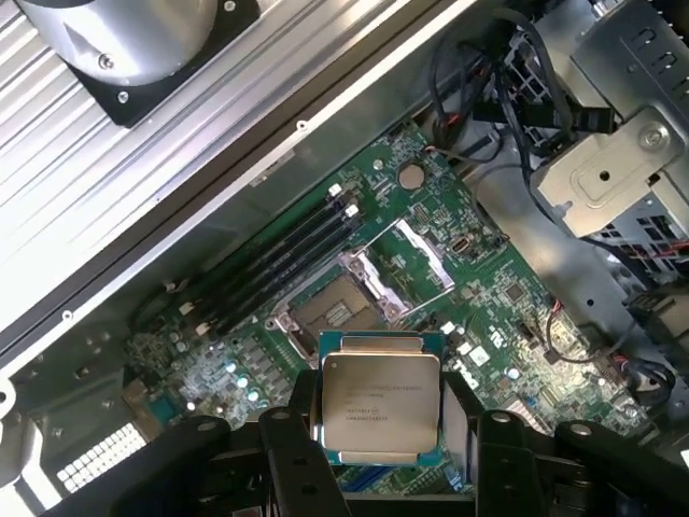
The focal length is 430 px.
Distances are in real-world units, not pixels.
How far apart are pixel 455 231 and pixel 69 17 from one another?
1.044 ft

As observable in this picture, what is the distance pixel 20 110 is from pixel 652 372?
0.569 meters

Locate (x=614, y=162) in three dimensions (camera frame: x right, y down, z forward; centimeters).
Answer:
(16.0, -6.0, 24.8)

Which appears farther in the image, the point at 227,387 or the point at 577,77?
the point at 227,387

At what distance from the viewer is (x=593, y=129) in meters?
0.246

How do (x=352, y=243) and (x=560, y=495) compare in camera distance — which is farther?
(x=352, y=243)

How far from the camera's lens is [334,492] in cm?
7.3

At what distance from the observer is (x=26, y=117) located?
0.374m

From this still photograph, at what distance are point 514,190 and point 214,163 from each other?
25.2 centimetres

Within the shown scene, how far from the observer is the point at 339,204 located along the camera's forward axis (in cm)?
32.2

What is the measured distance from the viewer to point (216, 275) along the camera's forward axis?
34.1 centimetres

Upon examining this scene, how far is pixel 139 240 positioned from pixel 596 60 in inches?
10.72

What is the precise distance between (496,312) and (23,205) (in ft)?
1.380

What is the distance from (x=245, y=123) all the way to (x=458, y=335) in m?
0.248

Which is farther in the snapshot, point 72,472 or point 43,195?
point 43,195

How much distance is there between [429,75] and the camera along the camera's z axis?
25.3 cm

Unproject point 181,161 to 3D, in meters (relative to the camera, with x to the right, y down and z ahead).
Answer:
(-0.141, -0.089, 0.367)

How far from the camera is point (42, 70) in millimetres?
371

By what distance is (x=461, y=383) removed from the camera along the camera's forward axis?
132mm

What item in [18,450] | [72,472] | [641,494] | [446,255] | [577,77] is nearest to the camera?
[641,494]

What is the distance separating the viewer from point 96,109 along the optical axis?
37.0 centimetres

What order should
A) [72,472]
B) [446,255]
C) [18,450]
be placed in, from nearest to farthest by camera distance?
[18,450], [72,472], [446,255]

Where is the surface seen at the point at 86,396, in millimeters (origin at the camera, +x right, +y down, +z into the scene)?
(-155, 80, 252)
